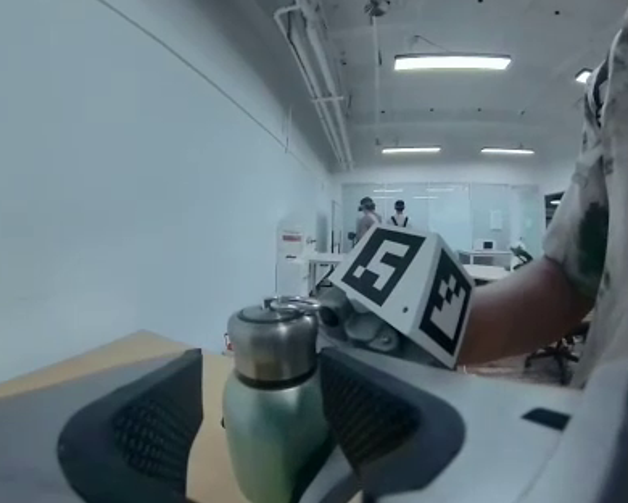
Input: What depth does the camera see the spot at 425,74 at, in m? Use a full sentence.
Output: The z-distance from the camera to the spot at 425,74 is 3.482 m.
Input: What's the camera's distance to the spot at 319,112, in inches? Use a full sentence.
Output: The depth of the spot at 319,112 is 118.4 in.
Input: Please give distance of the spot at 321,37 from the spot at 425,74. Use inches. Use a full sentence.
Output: As the crow flies, the spot at 321,37 to the spot at 425,74 is 108.0 in.
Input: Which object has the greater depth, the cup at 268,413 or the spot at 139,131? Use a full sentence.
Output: Between the cup at 268,413 and the spot at 139,131, the more distant from the lens is the spot at 139,131.
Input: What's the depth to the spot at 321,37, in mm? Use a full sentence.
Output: From where the picture was taken, the spot at 321,37 is about 1762 mm away.
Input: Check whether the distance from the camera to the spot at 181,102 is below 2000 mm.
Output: yep
